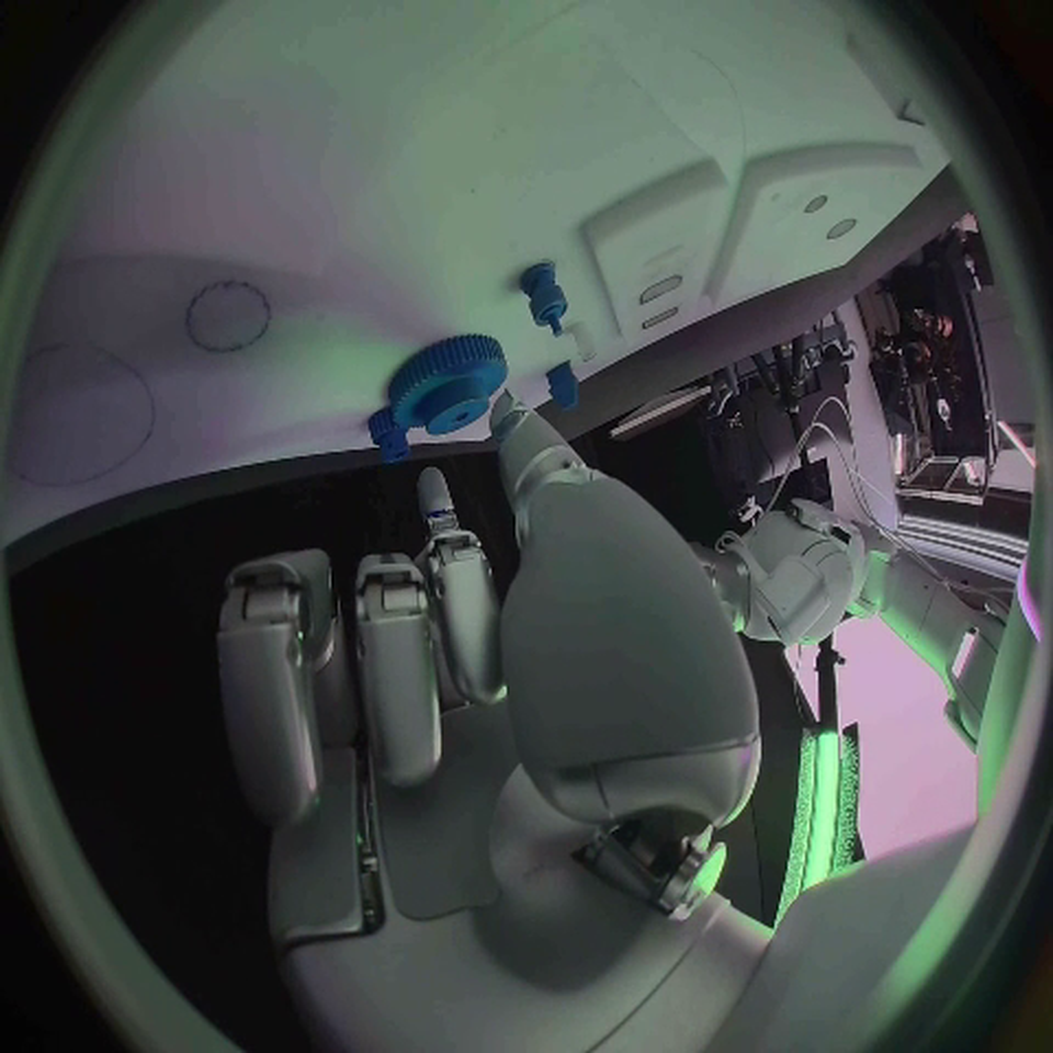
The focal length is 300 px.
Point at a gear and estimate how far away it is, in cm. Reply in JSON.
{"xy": [450, 393], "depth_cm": 12.7}
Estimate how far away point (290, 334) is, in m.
0.07
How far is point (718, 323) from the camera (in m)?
0.23
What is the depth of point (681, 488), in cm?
207.7
